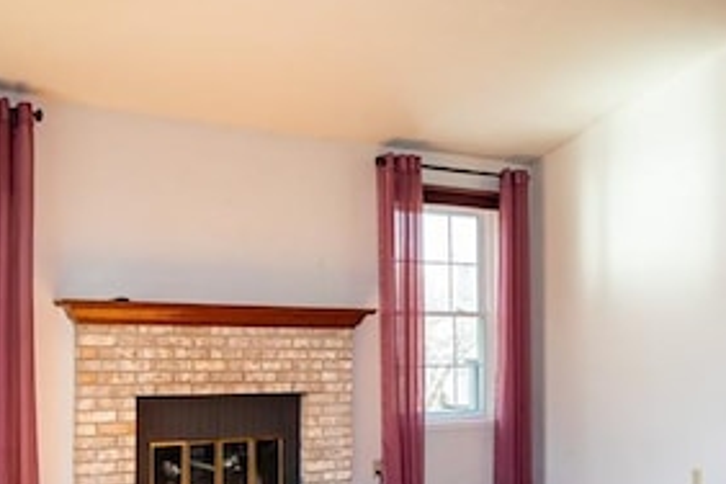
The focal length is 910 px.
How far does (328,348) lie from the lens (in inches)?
232

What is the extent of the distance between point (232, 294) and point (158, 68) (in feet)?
4.75

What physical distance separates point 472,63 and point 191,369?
2.43m

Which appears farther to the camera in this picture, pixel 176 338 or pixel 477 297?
pixel 477 297

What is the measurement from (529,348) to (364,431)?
55.0 inches

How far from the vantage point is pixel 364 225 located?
6.23 m

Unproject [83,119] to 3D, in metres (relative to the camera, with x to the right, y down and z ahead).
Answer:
(-1.57, -0.67, 5.40)

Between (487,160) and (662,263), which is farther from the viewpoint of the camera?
(487,160)

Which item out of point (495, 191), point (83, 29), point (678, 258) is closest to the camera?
point (83, 29)

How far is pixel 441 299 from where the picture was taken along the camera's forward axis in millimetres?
6617

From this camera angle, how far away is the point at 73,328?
5.22 meters

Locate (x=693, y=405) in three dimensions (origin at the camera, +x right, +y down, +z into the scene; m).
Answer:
(2.03, 1.00, 5.37)

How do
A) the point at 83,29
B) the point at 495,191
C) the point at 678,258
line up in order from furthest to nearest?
the point at 495,191
the point at 678,258
the point at 83,29

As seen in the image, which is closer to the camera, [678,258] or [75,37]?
[75,37]

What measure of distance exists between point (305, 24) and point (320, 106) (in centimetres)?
96

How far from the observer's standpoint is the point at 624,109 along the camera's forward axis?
6.10 m

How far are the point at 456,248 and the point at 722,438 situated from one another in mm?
2402

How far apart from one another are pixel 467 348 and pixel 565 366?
735mm

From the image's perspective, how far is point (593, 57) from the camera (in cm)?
538

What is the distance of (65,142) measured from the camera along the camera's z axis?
534cm

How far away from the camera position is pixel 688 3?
191 inches

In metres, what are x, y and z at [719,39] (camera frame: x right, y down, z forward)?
(2.08, -1.17, 5.29)

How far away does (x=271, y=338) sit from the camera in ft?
18.7
